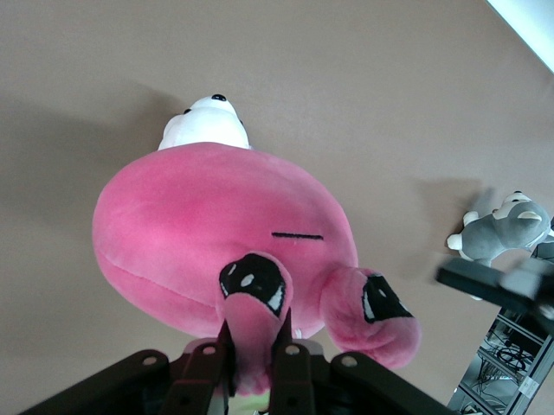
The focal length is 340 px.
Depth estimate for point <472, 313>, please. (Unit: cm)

98.6 cm

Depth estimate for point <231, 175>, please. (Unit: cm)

19.8 cm

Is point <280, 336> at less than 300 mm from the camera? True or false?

true

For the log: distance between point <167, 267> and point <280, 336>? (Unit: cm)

8.3 cm

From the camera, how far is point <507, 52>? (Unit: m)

0.718 m

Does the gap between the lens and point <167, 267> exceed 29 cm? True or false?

false

